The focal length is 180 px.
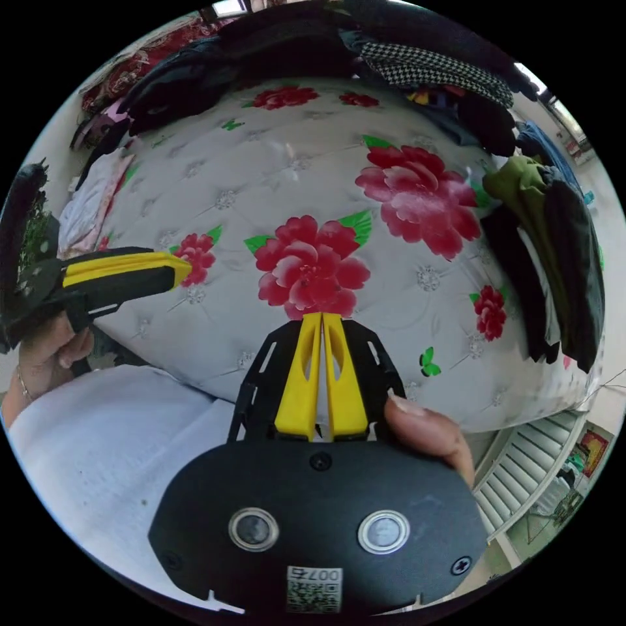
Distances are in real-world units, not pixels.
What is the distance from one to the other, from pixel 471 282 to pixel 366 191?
0.20 meters

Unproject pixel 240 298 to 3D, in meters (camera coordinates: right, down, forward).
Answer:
(-0.092, -0.025, 0.219)

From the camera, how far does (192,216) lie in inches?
8.83

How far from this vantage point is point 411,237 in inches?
8.22

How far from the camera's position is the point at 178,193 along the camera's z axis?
8.90 inches

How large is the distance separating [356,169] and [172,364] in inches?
15.69

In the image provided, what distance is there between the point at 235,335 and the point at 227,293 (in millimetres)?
54

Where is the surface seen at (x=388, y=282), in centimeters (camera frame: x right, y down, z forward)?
(9.1, -4.5, 21.2)

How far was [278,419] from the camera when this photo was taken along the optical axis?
6.1 cm

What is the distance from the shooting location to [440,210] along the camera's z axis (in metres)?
0.20

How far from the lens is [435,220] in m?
0.21

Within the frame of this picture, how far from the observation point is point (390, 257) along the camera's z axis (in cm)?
21.1

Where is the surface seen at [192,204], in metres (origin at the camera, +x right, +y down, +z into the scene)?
(-0.198, -0.185, 0.224)

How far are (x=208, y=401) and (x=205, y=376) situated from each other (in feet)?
0.15

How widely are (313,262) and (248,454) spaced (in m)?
0.20

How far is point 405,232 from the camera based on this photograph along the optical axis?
209 millimetres

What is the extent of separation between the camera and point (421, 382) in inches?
8.09

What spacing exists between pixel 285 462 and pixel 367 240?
231 millimetres
